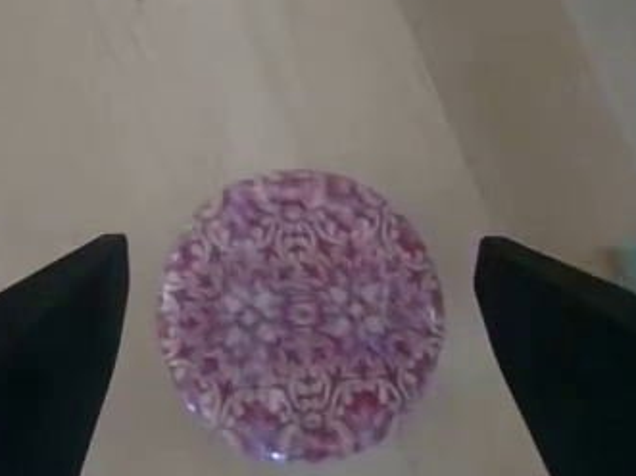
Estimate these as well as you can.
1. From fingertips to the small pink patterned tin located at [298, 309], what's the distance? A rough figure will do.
It measures 3cm.
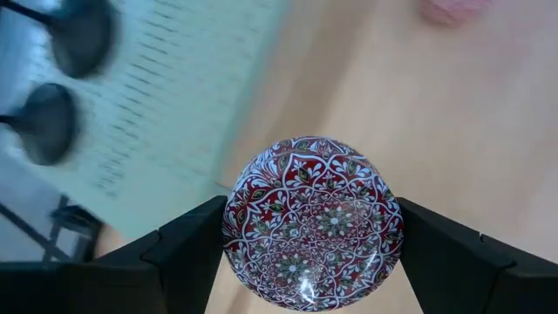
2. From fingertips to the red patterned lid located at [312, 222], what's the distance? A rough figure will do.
It measures 2cm.
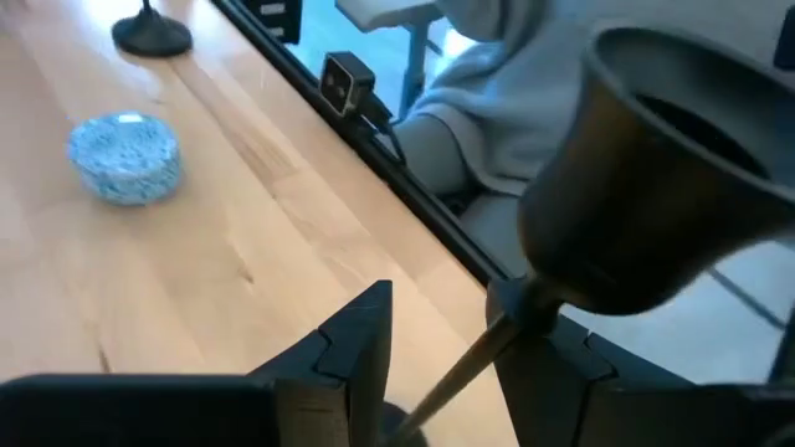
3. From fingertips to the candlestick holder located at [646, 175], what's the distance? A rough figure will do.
It measures 7cm.
